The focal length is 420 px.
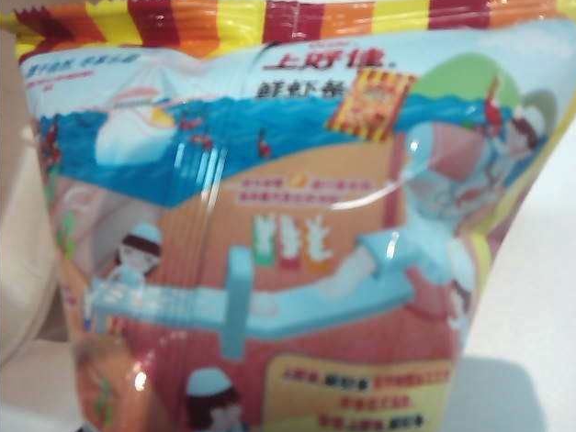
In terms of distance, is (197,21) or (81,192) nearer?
(81,192)

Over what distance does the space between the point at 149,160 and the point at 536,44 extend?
6.3 cm

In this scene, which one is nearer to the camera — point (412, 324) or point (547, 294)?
point (412, 324)

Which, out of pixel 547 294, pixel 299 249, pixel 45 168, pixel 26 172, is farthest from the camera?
pixel 26 172

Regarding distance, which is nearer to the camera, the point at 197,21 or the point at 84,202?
the point at 84,202

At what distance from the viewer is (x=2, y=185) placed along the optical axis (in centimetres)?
20.4

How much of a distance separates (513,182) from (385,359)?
0.035 m

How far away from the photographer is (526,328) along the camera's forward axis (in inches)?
4.87

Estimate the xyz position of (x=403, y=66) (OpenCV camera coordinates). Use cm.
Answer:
(1.8, -2.3, 6.3)

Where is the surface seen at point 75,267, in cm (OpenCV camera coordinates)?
(-3.1, 0.8, 6.3)

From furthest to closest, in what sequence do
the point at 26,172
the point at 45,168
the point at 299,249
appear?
the point at 26,172
the point at 45,168
the point at 299,249

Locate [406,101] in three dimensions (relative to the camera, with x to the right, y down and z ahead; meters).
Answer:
(0.017, -0.016, 0.059)

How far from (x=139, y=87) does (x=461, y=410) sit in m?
0.125

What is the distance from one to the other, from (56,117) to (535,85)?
8.1cm

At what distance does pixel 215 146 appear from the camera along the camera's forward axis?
0.204 feet

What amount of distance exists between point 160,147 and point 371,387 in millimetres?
46

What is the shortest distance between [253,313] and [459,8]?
6.6 cm

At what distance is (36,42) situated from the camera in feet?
0.361

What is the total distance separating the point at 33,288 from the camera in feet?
0.615

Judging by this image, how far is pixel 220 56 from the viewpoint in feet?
0.268

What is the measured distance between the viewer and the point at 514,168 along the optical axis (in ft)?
0.209

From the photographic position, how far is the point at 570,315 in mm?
120

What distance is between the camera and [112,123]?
0.233ft
